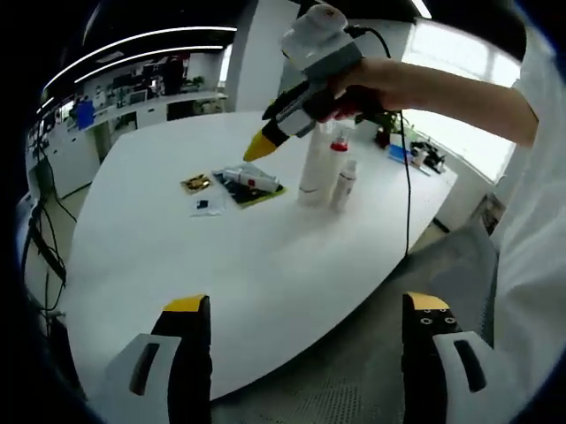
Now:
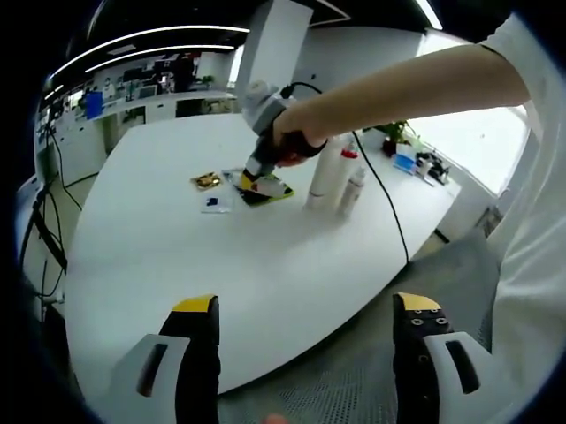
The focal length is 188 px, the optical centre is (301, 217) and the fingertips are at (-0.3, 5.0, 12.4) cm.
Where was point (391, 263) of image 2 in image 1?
[389, 256]
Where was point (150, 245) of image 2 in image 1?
[144, 251]
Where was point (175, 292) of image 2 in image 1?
[170, 294]
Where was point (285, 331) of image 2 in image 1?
[280, 332]
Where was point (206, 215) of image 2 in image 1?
[197, 218]
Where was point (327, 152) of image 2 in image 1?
[315, 146]
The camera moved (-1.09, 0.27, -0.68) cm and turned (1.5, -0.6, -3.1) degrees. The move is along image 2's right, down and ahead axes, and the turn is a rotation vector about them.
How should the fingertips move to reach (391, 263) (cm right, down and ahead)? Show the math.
Same point in image 1: (389, 256)
Lens distortion: small
With the camera's turn undone = (389, 256) rotated by (-1.5, 0.6, 3.1) degrees = (390, 266)
Disparity in y = 266 - 263 = 3 px, too small to triangulate
Estimated depth ≈ 32.0 cm
Right of the camera ≈ 17.2 cm
Down from the camera ≈ 8.9 cm
From the fingertips = (right, down, depth) - fingertips = (17.2, 8.9, 32.0) - (-0.3, 5.0, 12.4) = (17.5, 3.9, 19.6) cm
Between the fingers? no
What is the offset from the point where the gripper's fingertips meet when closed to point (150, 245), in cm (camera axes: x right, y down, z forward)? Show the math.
Same point in image 1: (144, 251)
Lens distortion: too large to triangulate
Estimated depth ≈ 22.1 cm
Right of the camera ≈ -23.7 cm
Down from the camera ≈ 4.4 cm
From the fingertips = (right, down, depth) - fingertips = (-23.7, 4.4, 22.1) - (-0.3, 5.0, 12.4) = (-23.4, -0.6, 9.7) cm
Between the fingers? no
